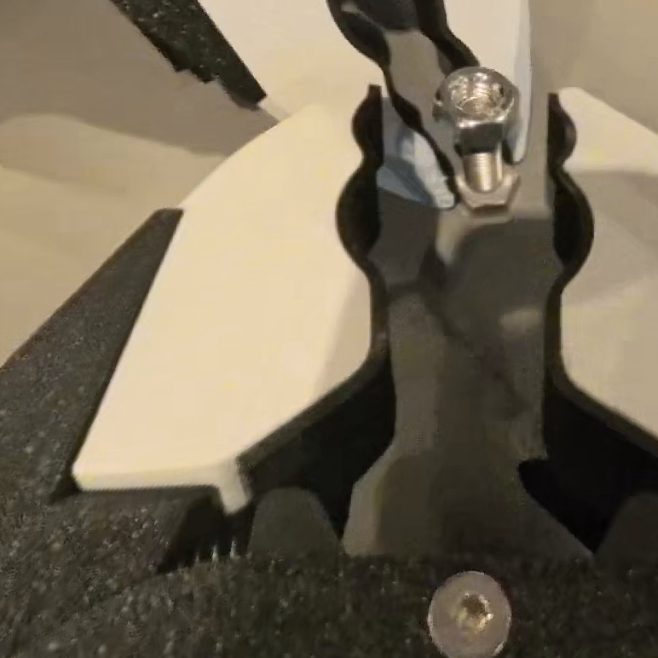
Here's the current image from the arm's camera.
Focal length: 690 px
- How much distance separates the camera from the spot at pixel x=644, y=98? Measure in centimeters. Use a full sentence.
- The spot at pixel x=644, y=98 lies at roughly 17.1 cm from the camera.
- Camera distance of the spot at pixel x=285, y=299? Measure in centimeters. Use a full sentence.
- The z-distance from the camera to the spot at pixel x=285, y=299 is 8.4 cm.
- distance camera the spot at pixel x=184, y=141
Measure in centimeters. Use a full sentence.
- The spot at pixel x=184, y=141 is at a depth of 19.7 cm.
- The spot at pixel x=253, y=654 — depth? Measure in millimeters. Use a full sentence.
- From the viewpoint of this photo, the spot at pixel x=253, y=654 is 56 mm away.
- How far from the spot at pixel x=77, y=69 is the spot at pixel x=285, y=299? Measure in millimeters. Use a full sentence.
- The straight-line distance between the spot at pixel x=285, y=299 and the spot at pixel x=77, y=69 is 165 mm.
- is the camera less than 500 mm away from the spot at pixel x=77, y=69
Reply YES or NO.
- YES
